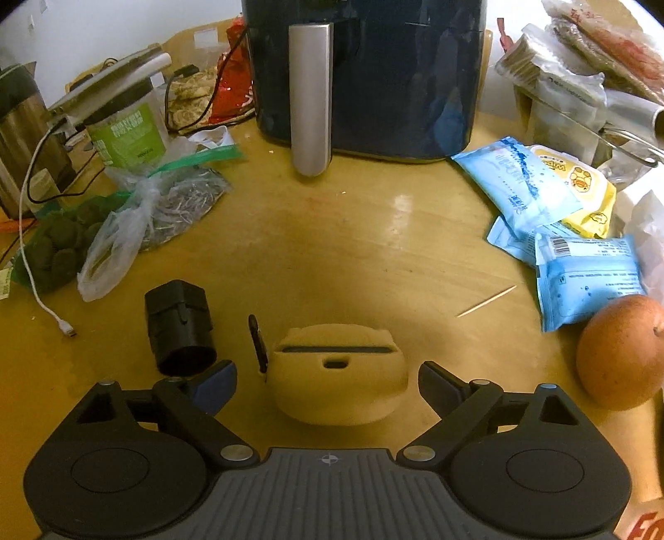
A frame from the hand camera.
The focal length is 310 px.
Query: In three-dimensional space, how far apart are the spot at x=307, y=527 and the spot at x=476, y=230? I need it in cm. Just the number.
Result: 26.0
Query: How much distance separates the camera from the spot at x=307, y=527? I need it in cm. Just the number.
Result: 3.6
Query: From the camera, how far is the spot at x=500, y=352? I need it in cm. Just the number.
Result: 18.0
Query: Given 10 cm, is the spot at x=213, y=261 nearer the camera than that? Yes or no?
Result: No.
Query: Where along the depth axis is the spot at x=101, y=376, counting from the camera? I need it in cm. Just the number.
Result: 18.0
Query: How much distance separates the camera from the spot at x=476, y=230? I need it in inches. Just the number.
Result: 9.6
